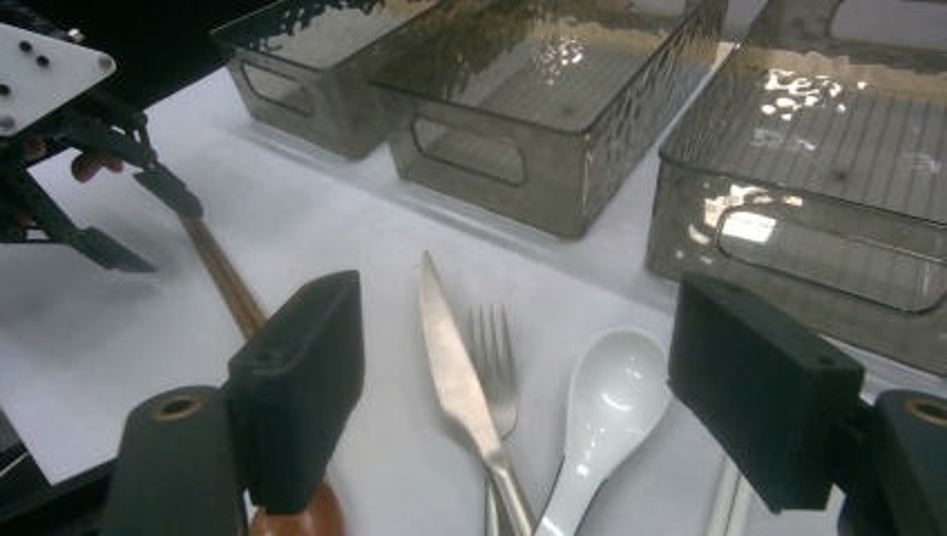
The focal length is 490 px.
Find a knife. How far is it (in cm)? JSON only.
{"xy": [461, 396], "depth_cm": 22.0}
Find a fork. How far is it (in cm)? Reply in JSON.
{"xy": [492, 356], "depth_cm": 24.7}
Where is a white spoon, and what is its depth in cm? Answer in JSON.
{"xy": [619, 394], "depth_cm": 21.2}
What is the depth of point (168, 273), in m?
0.322
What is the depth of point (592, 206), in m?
0.286
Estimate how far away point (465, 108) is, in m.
0.268
